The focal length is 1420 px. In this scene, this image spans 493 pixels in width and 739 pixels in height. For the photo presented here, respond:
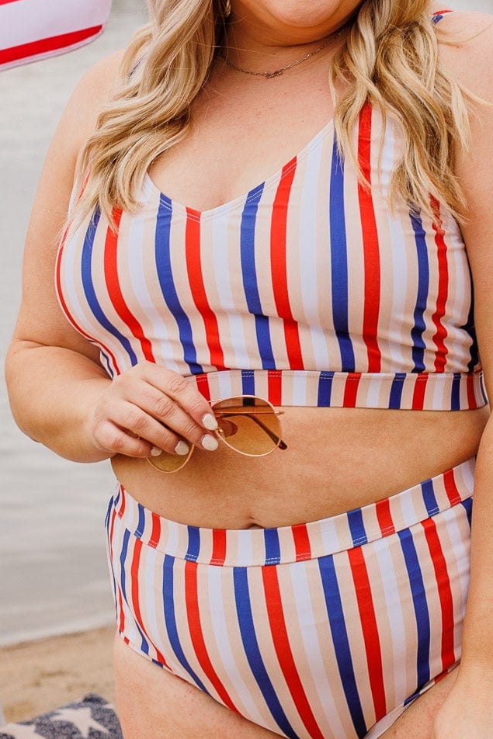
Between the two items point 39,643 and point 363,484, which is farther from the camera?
point 39,643

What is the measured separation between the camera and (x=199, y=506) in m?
1.52

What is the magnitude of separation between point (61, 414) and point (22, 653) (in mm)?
3386

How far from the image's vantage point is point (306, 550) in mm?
1462

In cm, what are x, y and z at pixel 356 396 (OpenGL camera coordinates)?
(11, -3, -145)

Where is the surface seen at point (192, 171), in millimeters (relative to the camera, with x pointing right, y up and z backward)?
(-57, 213, -1523)

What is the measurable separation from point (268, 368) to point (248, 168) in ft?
0.70

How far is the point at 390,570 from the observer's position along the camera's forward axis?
1.45m

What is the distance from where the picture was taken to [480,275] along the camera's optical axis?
1.42 meters

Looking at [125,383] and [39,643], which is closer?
[125,383]

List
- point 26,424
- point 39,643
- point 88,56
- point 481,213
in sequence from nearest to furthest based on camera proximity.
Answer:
point 481,213
point 26,424
point 39,643
point 88,56

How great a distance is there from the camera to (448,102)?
1.42 m

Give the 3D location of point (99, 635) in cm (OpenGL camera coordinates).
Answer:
(-51, -92, -495)

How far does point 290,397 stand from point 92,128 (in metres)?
0.43

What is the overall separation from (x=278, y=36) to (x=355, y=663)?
0.69m

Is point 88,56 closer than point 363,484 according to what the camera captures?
No

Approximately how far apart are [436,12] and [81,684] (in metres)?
3.30

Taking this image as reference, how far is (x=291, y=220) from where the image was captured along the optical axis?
141 centimetres

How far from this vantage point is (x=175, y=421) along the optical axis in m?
1.43

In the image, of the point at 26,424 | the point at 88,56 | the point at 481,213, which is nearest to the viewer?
the point at 481,213

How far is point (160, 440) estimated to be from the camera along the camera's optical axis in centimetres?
144

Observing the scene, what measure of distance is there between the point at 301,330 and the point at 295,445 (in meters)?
0.12

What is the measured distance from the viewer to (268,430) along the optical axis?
4.71 ft
